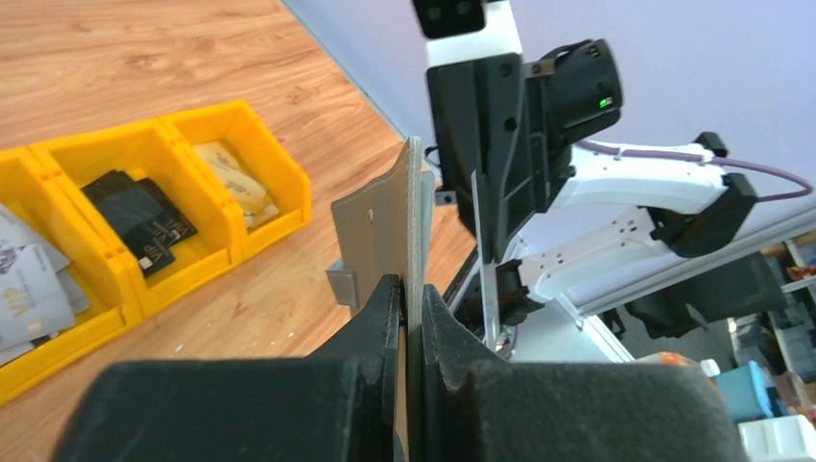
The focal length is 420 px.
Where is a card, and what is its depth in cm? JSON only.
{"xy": [35, 307], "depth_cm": 35.7}
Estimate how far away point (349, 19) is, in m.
0.883
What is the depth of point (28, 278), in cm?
36.2
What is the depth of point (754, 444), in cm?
309.7
